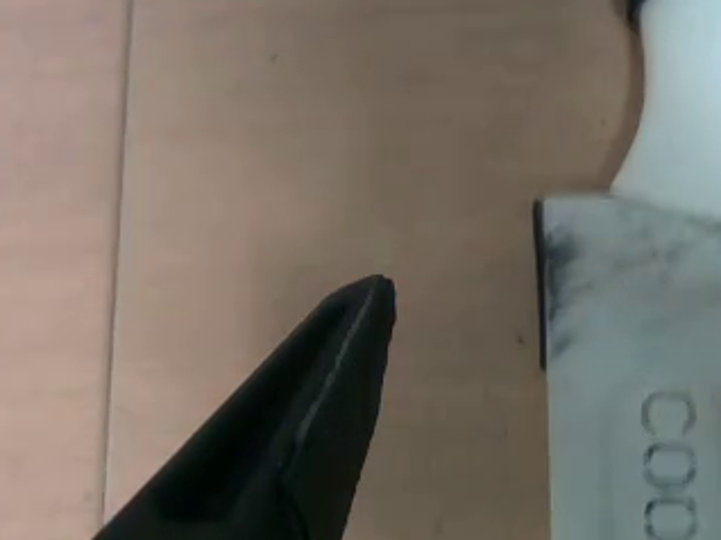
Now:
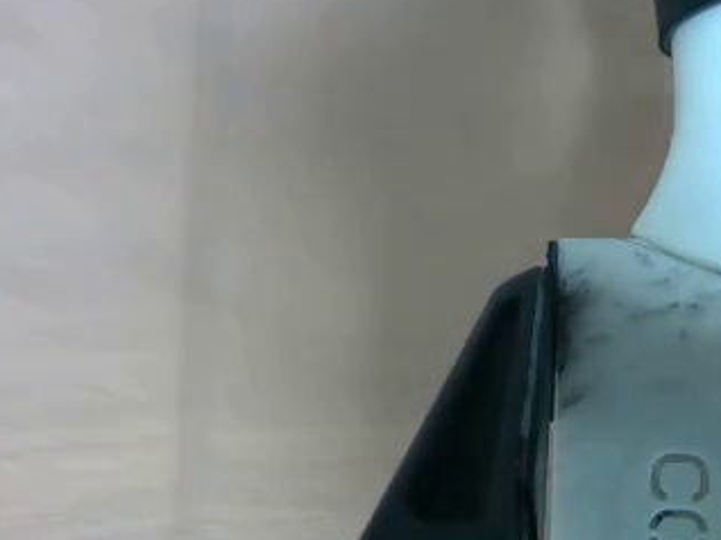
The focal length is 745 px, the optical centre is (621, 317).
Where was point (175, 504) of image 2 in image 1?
[99, 466]
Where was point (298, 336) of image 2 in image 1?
[251, 264]
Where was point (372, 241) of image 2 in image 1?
[344, 149]
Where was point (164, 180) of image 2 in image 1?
[87, 67]
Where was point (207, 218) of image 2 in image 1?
[140, 116]
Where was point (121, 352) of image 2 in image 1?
[33, 278]
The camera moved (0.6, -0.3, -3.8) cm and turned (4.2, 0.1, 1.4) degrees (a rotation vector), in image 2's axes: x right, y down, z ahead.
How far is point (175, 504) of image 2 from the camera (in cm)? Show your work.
Same point in image 1: (99, 466)
Lens distortion: small
Corrected for the turn = (99, 466) rotated by (-4.2, -0.1, -1.4) degrees = (92, 537)
Shift in x = 92 − 175 = -83 px
Pixels from centre = 92 − 621 = -529 px
Depth = (focal length × move right − pixels from centre × move ahead) / shift = (745 × 0.6 − (-529) × (-3.8)) / (-83) = (447 − 2010.2) / (-83) = -1563.2 / (-83) = 18.8 cm
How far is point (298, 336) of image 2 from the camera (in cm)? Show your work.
Same point in image 1: (251, 264)
Lens distortion: small
Corrected for the turn = (251, 264) rotated by (-4.2, -0.1, -1.4) degrees = (250, 328)
Shift in x = 250 − 298 = -48 px
Pixels from centre = 250 − 621 = -371 px
Depth = (focal length × move right − pixels from centre × move ahead) / shift = (745 × 0.6 − (-371) × (-3.8)) / (-48) = (447 − 1409.8) / (-48) = -962.8 / (-48) = 20.1 cm
